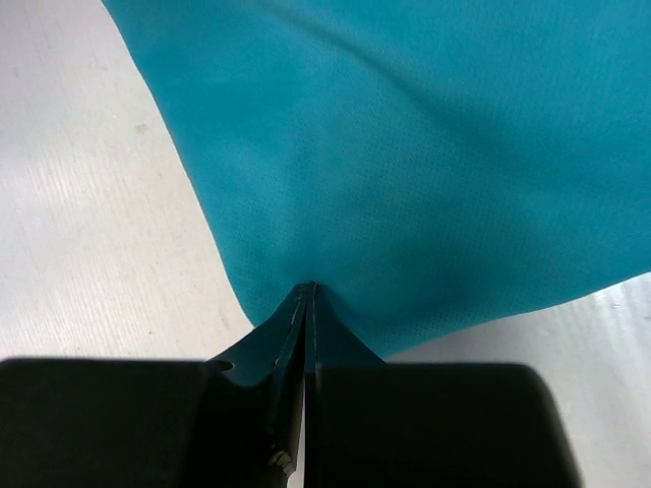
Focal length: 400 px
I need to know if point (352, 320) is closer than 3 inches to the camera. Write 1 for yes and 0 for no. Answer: 0
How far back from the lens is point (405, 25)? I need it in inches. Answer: Around 5.1 inches.
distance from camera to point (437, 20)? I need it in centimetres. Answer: The camera is 12.7 centimetres from point (437, 20).
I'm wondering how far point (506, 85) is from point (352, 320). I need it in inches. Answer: 3.7 inches or so.
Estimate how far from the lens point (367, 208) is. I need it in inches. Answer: I'd say 5.6 inches.
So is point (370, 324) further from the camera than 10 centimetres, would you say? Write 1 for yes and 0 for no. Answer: 1
